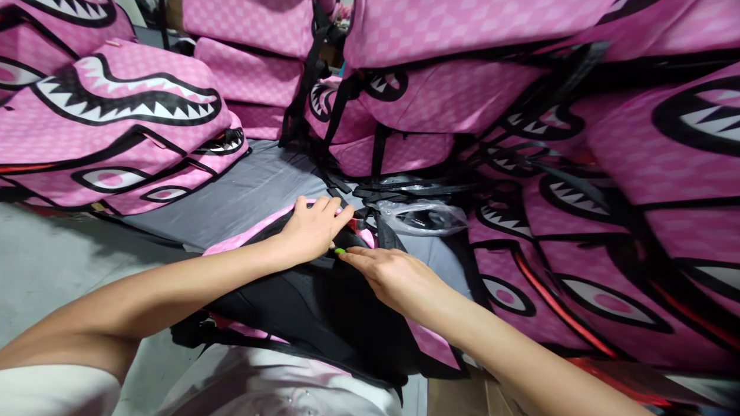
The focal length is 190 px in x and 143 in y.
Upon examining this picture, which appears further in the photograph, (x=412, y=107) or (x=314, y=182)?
(x=314, y=182)

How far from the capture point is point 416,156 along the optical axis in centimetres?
61.7

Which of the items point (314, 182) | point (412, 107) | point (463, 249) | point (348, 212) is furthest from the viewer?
point (463, 249)

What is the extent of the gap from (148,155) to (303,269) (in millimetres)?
398

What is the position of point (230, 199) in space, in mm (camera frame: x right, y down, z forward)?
(-362, -33, 408)

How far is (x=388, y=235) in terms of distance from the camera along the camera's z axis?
0.344m

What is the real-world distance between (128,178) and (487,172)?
897mm

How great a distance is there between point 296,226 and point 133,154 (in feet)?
1.096

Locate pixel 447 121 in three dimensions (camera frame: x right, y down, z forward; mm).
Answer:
(149, -246, 494)

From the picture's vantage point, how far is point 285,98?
1.701 ft

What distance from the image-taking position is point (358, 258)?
24.7 centimetres

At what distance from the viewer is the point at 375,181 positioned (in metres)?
0.621

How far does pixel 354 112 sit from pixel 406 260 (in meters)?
0.486

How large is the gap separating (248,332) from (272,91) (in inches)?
31.05

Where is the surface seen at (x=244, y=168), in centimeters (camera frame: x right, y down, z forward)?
(-38.9, -17.4, 50.4)

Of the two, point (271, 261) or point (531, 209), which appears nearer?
point (271, 261)

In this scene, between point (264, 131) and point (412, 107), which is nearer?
point (412, 107)

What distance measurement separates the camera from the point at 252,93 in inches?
18.03

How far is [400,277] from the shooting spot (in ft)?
0.711

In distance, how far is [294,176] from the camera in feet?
1.831

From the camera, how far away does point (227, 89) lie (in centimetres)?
42.0

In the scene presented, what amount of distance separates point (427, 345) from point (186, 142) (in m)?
0.625

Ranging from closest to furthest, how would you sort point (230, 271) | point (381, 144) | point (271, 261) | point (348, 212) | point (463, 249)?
point (230, 271) → point (271, 261) → point (348, 212) → point (381, 144) → point (463, 249)
